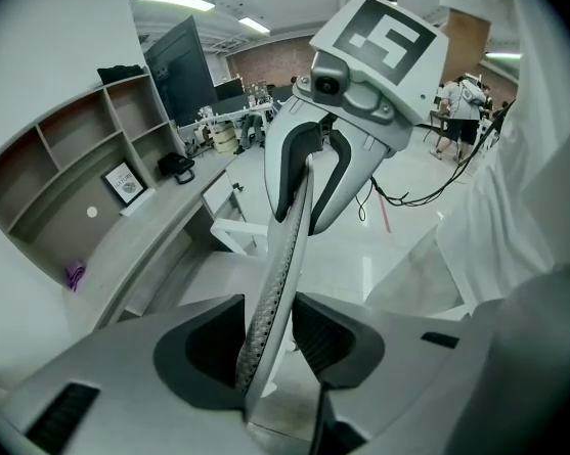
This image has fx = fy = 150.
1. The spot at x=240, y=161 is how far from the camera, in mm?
Somewhere near 2453 mm.
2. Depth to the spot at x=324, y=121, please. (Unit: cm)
It's roughly 11.5 cm from the lens.
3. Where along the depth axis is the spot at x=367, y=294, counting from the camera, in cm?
About 86.9 cm.
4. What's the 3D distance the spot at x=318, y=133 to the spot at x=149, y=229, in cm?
Close to 59.4 cm.
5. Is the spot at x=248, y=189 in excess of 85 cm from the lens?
yes
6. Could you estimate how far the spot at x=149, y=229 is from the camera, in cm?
Its depth is about 42.7 cm.
